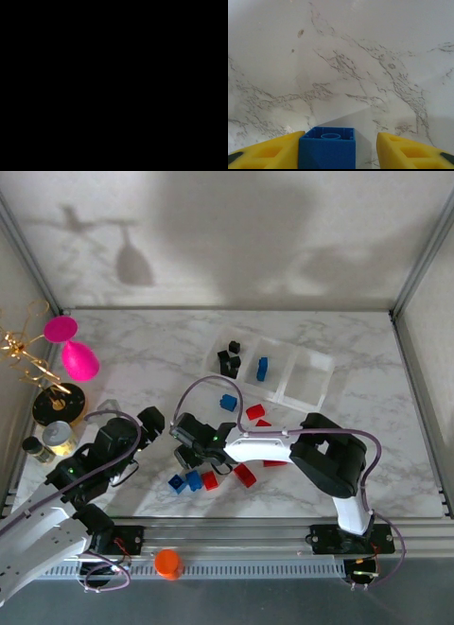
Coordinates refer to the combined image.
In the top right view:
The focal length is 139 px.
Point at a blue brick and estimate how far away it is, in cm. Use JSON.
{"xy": [327, 149], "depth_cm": 7.6}
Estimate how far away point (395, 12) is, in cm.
11.0
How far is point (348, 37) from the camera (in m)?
0.111
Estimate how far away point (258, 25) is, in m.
0.120
